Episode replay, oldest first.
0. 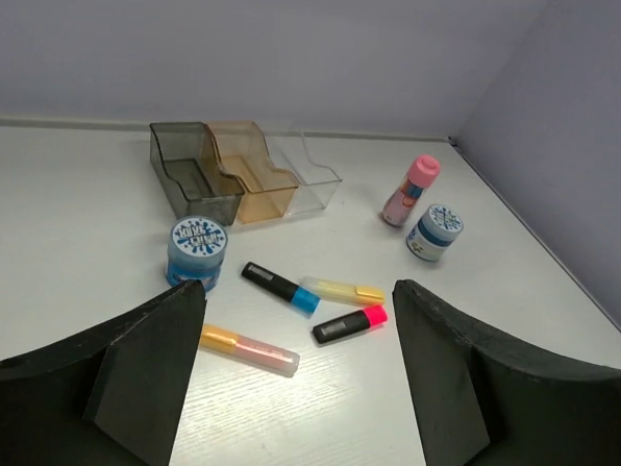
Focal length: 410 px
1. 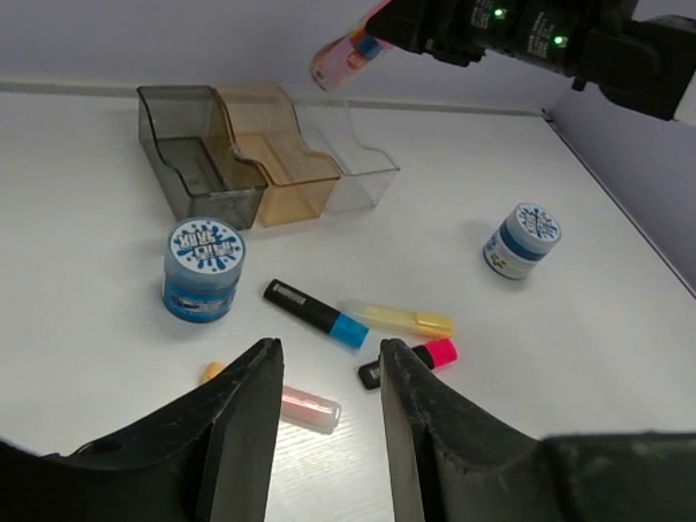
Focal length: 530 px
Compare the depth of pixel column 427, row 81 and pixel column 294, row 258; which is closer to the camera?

Pixel column 294, row 258

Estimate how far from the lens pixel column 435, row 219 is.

Approximately 66.4 centimetres

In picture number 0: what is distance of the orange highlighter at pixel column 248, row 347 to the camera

Approximately 44.0 centimetres

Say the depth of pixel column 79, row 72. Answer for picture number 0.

Approximately 59.4 centimetres

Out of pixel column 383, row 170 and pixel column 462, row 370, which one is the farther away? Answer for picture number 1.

Pixel column 383, row 170

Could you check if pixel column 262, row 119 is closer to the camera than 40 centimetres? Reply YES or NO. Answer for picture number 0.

NO

